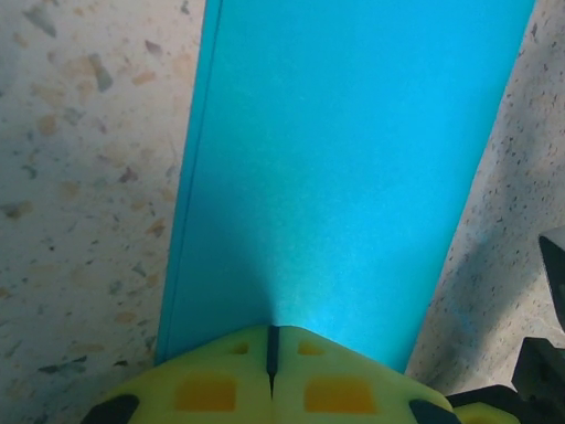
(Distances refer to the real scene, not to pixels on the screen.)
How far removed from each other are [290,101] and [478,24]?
0.065m

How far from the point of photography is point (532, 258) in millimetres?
214

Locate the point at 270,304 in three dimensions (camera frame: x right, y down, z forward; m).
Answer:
(-0.003, 0.019, 0.092)

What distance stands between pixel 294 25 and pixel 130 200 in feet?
0.128

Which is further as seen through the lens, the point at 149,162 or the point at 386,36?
the point at 386,36

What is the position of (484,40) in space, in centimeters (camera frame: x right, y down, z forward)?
(5.4, -4.6, 11.3)

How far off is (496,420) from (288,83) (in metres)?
0.135

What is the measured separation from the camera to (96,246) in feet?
0.202

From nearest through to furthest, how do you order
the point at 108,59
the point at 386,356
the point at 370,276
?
the point at 108,59 < the point at 370,276 < the point at 386,356

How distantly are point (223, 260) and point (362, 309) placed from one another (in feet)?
0.177

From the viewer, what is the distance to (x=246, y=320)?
0.089 m

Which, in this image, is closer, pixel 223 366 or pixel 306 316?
pixel 223 366

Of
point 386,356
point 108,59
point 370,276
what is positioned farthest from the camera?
point 386,356

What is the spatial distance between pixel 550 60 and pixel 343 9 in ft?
0.352

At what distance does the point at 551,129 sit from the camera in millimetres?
171

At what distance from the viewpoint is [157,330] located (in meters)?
0.074

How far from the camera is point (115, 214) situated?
0.062 meters

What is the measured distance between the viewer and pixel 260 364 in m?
0.073

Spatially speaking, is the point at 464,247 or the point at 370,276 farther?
the point at 464,247

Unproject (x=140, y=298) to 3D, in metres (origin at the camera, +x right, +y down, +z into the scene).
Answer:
(-0.023, 0.014, 0.070)

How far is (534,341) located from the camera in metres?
0.174

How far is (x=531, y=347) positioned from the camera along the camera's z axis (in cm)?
17.3
